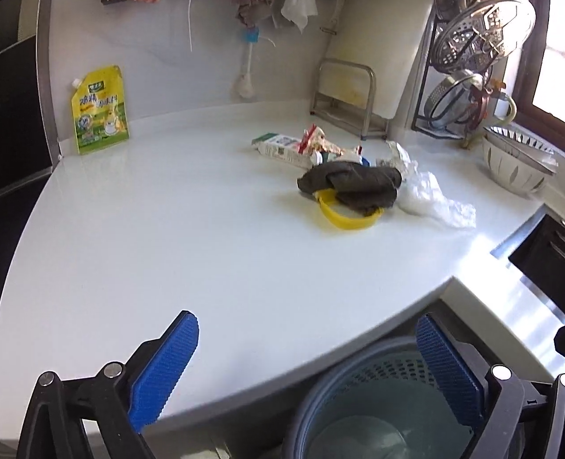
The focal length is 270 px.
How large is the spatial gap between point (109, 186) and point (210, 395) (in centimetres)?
34.7

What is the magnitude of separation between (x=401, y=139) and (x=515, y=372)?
0.53m

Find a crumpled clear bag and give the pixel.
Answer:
[428,200]

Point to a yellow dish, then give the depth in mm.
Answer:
(344, 218), 296 mm

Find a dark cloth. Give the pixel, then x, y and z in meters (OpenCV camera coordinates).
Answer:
(352, 183), at (0.080, -0.054, 0.302)

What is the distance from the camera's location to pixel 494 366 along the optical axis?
2.27 inches

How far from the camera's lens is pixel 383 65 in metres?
0.47

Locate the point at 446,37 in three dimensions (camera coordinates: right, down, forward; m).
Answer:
(0.308, -0.384, 0.361)

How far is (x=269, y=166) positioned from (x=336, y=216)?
17.1cm

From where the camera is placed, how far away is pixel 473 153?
0.65 m

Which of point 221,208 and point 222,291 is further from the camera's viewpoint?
point 221,208

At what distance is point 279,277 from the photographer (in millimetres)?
239

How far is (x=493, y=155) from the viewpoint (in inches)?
17.60

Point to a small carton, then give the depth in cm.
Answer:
[281, 147], 42.5 cm

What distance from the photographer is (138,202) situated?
0.32m

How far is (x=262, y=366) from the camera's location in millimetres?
171

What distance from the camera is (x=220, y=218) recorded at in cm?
30.5

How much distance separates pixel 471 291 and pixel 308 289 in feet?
0.58

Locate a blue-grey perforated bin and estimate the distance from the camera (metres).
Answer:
(308, 425), 0.193 metres

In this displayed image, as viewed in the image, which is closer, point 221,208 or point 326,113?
point 221,208

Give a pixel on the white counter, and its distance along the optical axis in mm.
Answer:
(175, 251), 256 mm

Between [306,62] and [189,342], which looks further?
[306,62]

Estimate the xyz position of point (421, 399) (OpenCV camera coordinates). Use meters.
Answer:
(0.193, 0.244, 0.296)
